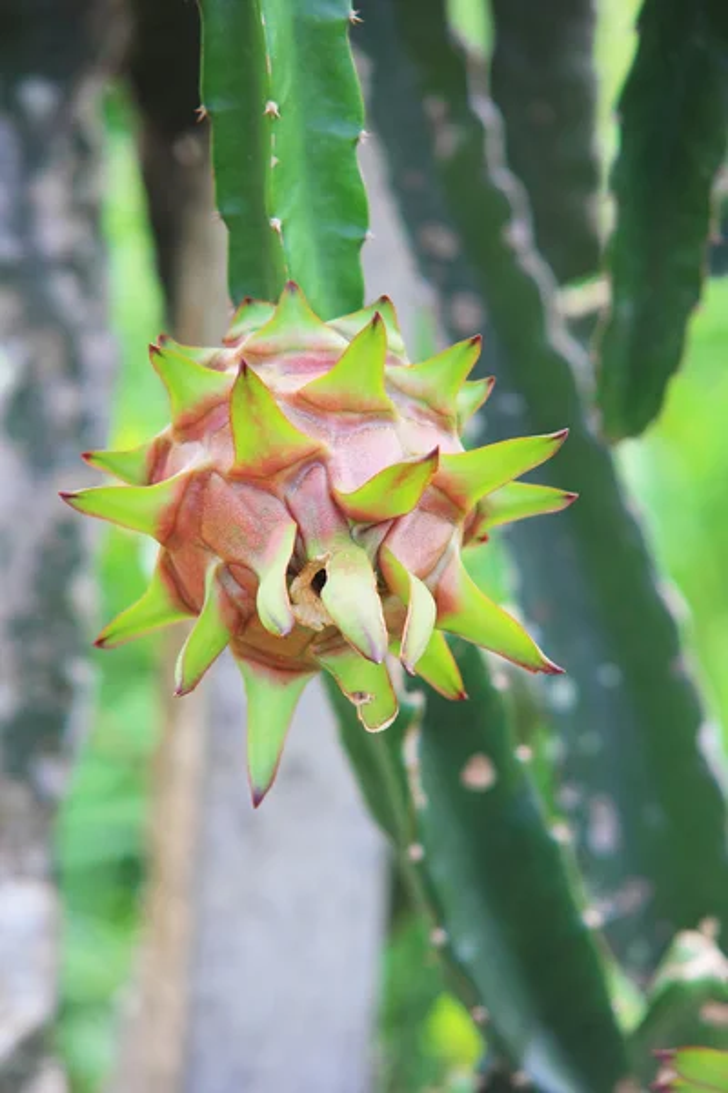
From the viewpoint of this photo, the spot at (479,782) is fifty-nine centimetres away.
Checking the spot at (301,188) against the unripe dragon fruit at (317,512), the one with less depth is the unripe dragon fruit at (317,512).
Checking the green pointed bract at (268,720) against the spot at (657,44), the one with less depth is the green pointed bract at (268,720).
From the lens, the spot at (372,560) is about forty-one centimetres away.
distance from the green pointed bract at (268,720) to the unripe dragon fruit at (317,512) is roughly five centimetres
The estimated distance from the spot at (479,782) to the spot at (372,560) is nineteen centimetres.
